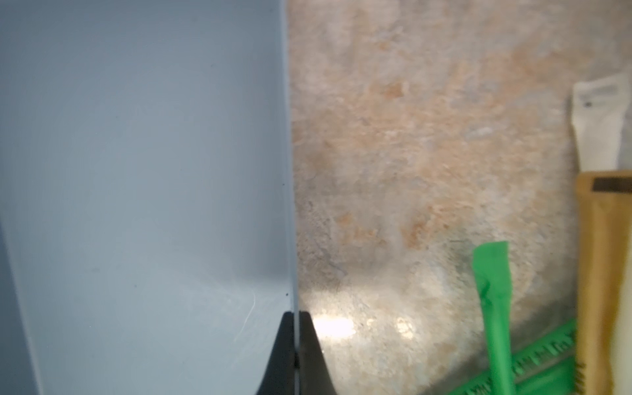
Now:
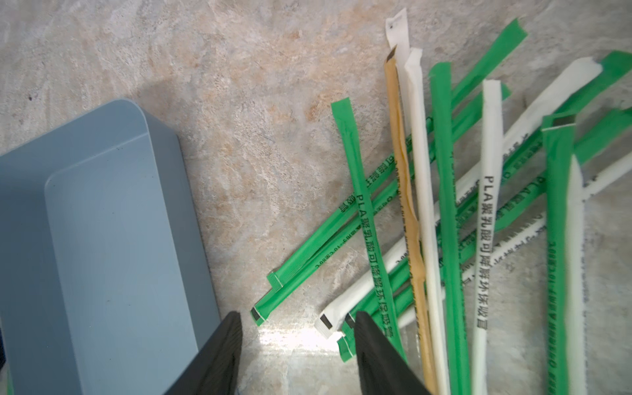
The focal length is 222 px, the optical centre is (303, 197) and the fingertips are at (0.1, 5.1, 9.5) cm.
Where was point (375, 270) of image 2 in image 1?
out of view
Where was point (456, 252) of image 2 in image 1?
out of view
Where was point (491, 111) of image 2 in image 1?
out of view
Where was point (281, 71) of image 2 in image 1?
[365, 155]
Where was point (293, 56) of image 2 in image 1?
[389, 130]
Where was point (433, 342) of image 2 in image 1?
out of view
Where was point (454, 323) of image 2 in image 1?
out of view
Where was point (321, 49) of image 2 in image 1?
[442, 124]
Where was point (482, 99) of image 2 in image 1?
out of view
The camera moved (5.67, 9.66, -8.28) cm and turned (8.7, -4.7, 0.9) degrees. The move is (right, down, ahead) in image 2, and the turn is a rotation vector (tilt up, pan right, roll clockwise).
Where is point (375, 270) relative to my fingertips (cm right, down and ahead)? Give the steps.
Match in image 1: out of view, so can't triangulate
Depth ≈ 15.2 cm
Right of the camera ≈ 4.9 cm
Down from the camera ≈ 4.7 cm
From the fingertips = (right, down, depth) − fingertips = (4.9, 4.7, 15.2) − (0.1, 5.1, 9.5) = (4.8, -0.4, 5.7) cm
Would the fingertips close on that exact spot? no
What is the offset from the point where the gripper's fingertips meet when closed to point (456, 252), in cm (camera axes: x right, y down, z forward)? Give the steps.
Match in image 1: out of view, so can't triangulate
Depth ≈ 14.2 cm
Right of the camera ≈ 9.9 cm
Down from the camera ≈ 3.3 cm
From the fingertips = (right, down, depth) − fingertips = (9.9, 3.3, 14.2) − (0.1, 5.1, 9.5) = (9.8, -1.8, 4.7) cm
Would the fingertips close on that exact spot? no
